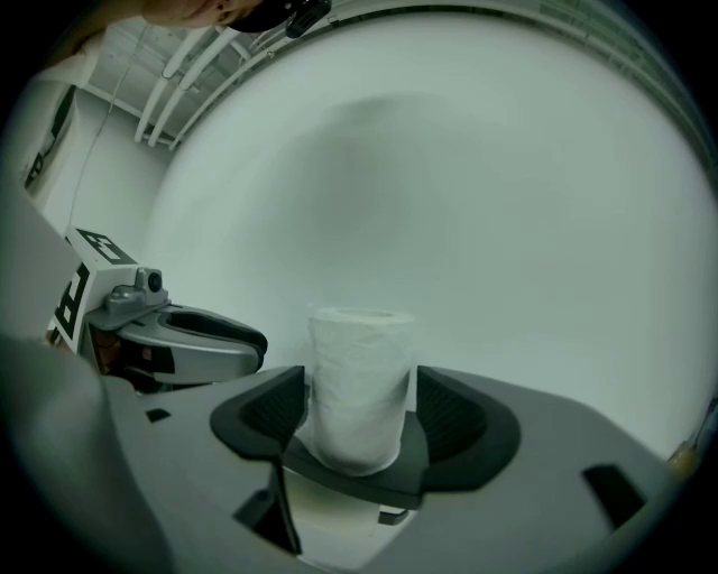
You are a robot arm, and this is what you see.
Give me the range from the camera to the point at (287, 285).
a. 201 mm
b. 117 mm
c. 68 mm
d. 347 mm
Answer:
a.
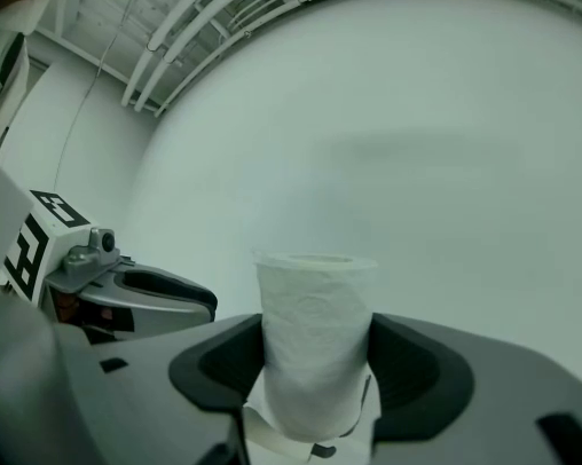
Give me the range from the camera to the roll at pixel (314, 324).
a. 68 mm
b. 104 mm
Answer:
a.
